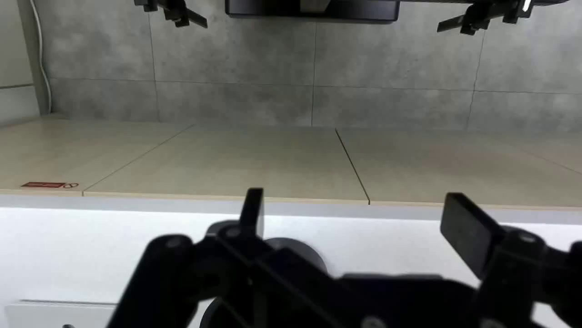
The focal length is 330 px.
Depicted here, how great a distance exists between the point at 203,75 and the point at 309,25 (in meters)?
0.427

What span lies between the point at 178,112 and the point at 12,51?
0.540 m

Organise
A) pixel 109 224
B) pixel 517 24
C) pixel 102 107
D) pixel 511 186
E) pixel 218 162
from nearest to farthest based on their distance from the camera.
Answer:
pixel 109 224 < pixel 511 186 < pixel 218 162 < pixel 517 24 < pixel 102 107

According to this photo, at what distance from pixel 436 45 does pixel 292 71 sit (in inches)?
20.25

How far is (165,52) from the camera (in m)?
1.223

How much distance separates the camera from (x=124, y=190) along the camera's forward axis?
21.23 inches

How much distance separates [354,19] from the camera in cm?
102.7

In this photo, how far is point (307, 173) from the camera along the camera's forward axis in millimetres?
648

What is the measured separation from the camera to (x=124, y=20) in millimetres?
1193

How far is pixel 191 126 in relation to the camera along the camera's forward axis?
1.085m

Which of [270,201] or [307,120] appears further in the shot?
[307,120]

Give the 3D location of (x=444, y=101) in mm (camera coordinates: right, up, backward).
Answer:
(559, 237, -1234)

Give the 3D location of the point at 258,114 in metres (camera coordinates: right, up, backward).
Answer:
(-0.131, 0.197, -1.278)

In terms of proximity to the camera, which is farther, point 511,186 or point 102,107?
point 102,107

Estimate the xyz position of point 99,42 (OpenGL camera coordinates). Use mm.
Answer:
(-708, 449, -1220)

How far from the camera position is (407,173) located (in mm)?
644

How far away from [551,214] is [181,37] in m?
1.187

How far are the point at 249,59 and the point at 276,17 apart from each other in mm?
214

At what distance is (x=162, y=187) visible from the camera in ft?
1.821

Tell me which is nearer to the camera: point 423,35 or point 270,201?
point 270,201

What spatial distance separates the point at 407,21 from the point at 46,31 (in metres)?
1.291

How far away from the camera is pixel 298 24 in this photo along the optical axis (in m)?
1.171

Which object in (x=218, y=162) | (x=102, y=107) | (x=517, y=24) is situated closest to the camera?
(x=218, y=162)
